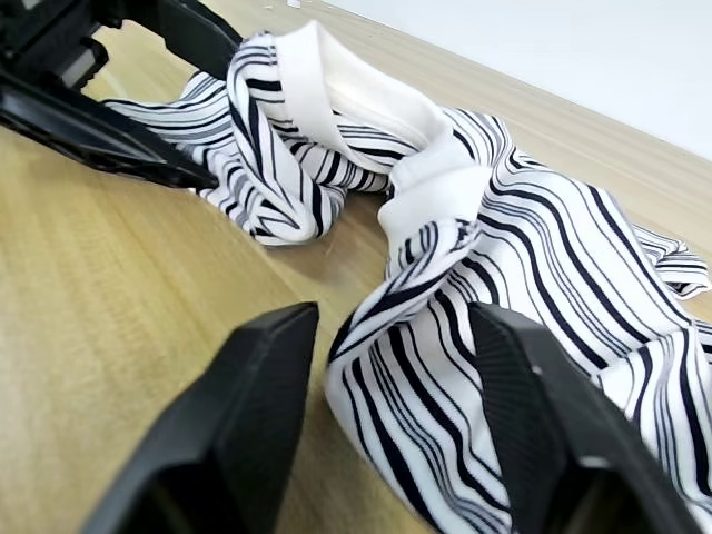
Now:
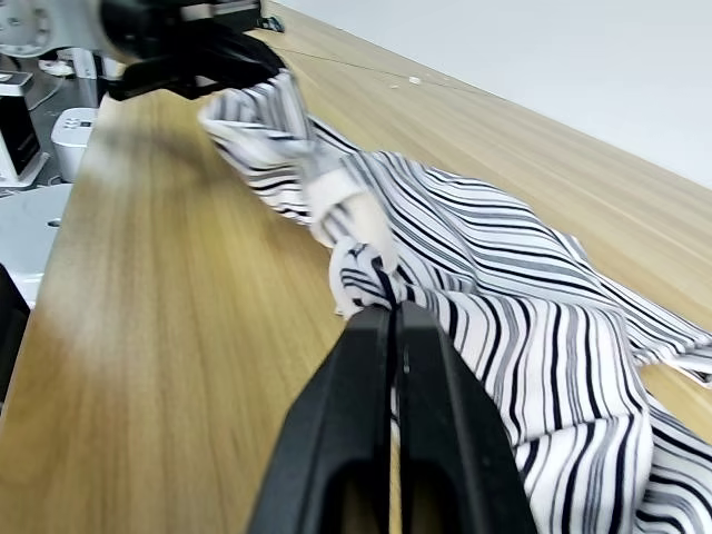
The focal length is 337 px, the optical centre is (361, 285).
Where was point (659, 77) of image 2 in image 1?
out of view
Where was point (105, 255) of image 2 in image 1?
out of view
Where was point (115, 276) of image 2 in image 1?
out of view
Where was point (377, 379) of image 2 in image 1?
on the gripper
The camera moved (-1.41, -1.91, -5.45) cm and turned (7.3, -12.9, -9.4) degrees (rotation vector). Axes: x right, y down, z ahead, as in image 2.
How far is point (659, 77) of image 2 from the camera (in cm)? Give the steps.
Match in image 1: out of view, so can't triangulate
Depth by eye ≈ 54.0 cm
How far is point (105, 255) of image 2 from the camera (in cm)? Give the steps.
Match in image 1: out of view, so can't triangulate
Depth by eye ≈ 21.1 cm
